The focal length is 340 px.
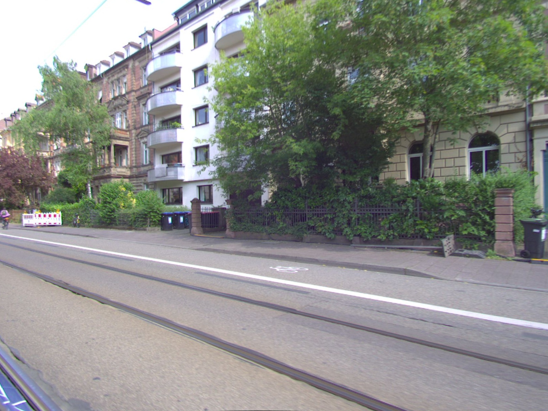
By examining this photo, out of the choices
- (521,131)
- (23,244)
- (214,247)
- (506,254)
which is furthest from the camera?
(23,244)

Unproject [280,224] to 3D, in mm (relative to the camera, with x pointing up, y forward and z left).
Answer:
(-745, 13531, -245)

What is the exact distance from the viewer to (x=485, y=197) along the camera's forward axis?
29.8ft

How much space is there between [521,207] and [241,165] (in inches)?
386

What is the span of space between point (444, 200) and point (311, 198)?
14.9ft

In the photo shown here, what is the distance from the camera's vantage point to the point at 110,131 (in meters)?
30.6

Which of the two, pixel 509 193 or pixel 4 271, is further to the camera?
pixel 509 193

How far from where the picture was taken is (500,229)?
8777 millimetres

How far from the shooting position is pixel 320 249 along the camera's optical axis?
1116 cm

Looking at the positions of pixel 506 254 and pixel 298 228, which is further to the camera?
pixel 298 228

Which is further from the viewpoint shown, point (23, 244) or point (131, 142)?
point (131, 142)

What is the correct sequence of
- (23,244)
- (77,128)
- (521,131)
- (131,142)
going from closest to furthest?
(521,131) → (23,244) → (77,128) → (131,142)

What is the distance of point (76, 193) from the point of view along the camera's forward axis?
3748cm

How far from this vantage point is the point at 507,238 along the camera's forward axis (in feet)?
28.6

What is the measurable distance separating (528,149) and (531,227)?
6523 mm

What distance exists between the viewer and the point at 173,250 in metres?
12.4

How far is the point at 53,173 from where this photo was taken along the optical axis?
45.9 m

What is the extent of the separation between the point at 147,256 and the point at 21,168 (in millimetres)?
37289

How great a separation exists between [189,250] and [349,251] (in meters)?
5.86

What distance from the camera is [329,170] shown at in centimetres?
1141

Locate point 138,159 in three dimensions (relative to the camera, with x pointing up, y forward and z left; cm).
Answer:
(422, 3157, 1273)

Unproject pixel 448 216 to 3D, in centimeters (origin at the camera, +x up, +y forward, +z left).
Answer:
(-30, 972, -488)

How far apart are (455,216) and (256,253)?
5802mm
